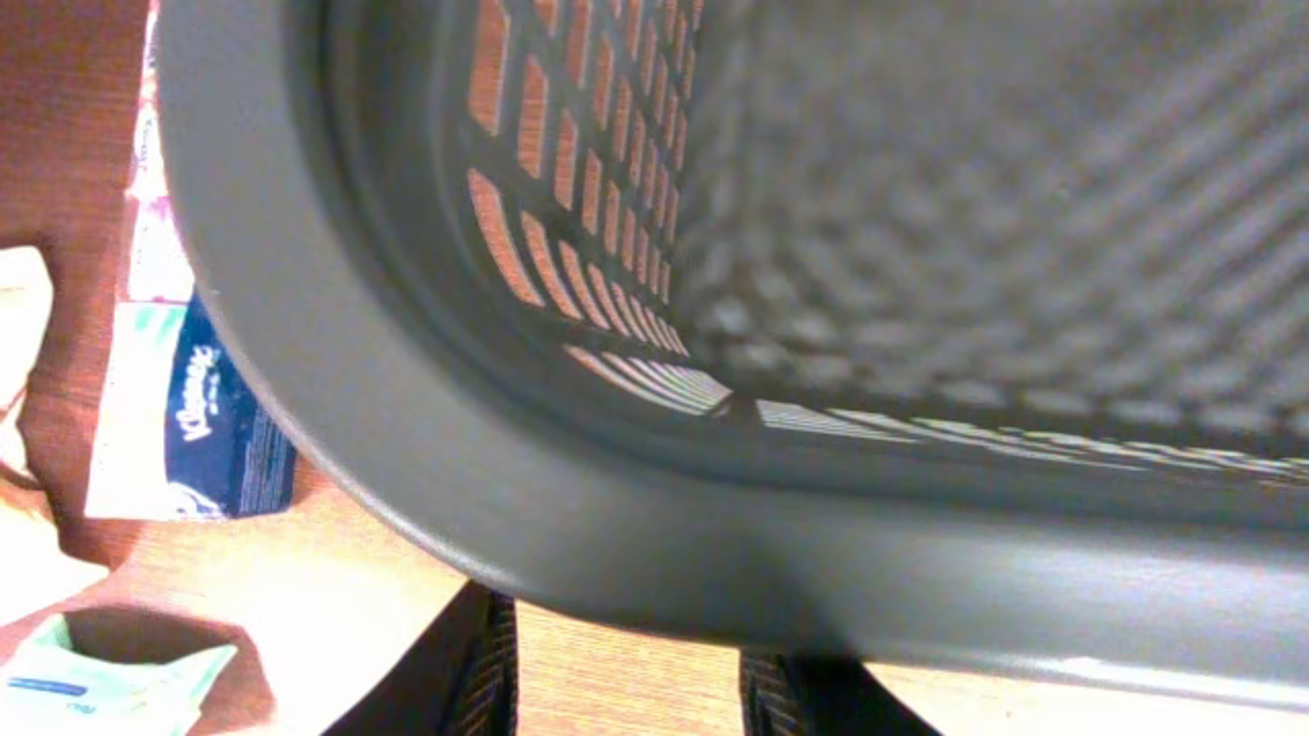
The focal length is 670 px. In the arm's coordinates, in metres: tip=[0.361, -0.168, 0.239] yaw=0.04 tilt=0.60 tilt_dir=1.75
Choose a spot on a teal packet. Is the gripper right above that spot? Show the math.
Teal packet: at (70, 694)
Going straight down, the gripper lands at: (699, 505)
Error right in the image ≈ -0.308 m
Error up in the image ≈ -0.095 m
Image right, in the arm's axes = (cos(yaw), sin(yaw)) = (cos(0.04), sin(0.04)) = (0.999, 0.040)
Image up, in the arm's axes = (-sin(yaw), cos(yaw)) = (-0.040, 0.999)
Move = error right * image right + error up * image up = -0.308 * (0.999, 0.040) + (-0.095) * (-0.040, 0.999) = (-0.304, -0.107) m
Goal = tip + move = (0.361, -0.168) + (-0.304, -0.107) = (0.057, -0.275) m
Distance to move = sqrt((-0.304)^2 + (-0.107)^2) = 0.322 m
Lined up (within 0.02 m)? 0.322 >= 0.02, so no
